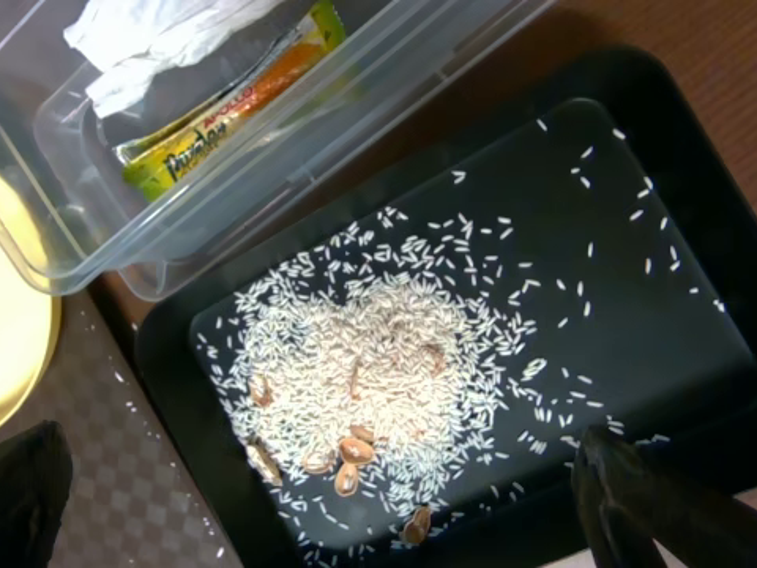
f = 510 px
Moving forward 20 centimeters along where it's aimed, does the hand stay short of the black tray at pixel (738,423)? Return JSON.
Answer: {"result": false}
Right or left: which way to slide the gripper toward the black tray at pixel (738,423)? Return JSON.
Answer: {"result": "right"}
